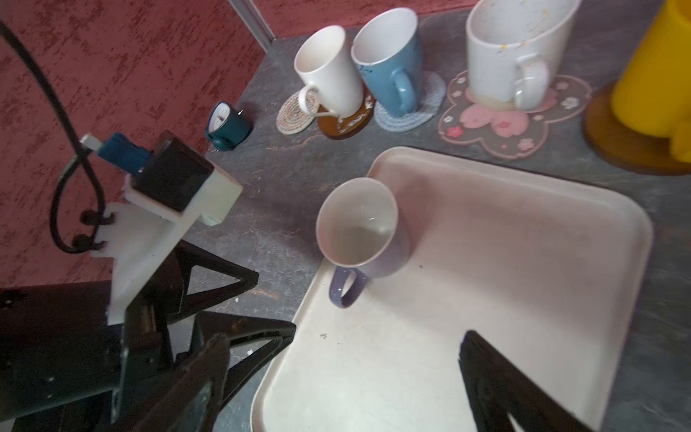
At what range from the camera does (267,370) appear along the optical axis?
0.988 ft

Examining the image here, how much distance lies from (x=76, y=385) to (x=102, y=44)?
618mm

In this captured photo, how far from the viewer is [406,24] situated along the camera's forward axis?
0.290 metres

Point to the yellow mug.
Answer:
(658,71)

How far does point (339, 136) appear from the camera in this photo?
0.408 meters

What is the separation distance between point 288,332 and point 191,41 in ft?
2.267

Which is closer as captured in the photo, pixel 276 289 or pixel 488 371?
pixel 488 371

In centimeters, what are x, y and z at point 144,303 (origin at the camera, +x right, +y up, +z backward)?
(-11.0, -4.8, -13.5)

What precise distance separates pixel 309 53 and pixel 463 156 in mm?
258

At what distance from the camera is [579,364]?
195mm

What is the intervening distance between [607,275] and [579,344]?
6.1 centimetres

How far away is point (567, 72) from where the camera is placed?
0.288 m

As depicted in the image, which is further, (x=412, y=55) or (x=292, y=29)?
(x=292, y=29)

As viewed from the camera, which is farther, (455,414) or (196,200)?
(455,414)

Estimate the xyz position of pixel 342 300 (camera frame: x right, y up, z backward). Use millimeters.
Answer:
(2, -85, -248)

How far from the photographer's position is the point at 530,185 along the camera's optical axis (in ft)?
0.845

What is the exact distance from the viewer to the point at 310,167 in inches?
16.73

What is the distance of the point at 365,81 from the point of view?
31.6 cm
